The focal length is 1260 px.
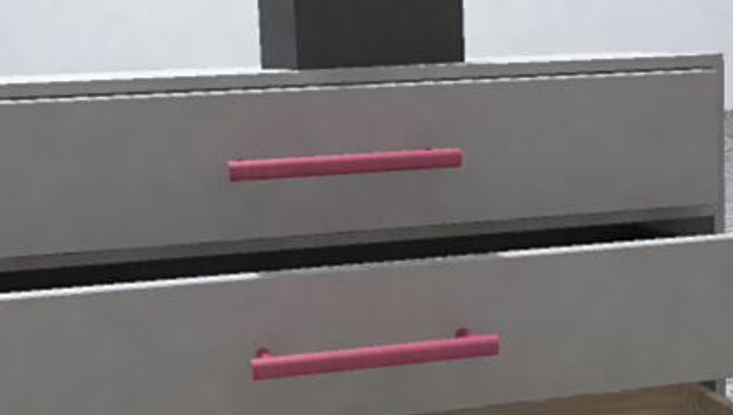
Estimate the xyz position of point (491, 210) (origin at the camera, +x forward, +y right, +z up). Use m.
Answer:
(0.764, 0.076, -0.002)

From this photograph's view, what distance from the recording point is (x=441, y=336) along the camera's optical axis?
2.314 ft

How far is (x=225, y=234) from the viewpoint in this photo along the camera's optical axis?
2.392ft

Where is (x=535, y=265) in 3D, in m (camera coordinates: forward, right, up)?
(0.712, 0.096, -0.033)

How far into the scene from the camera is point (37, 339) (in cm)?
65.6

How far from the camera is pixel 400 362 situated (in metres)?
0.665

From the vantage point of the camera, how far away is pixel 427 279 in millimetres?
699

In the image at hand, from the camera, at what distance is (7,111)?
0.694 meters

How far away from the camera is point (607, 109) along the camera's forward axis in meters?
0.772

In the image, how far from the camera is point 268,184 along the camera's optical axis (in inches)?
28.78

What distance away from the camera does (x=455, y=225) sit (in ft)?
2.534

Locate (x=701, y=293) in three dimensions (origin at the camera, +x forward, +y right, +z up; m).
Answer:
(0.738, 0.198, -0.051)
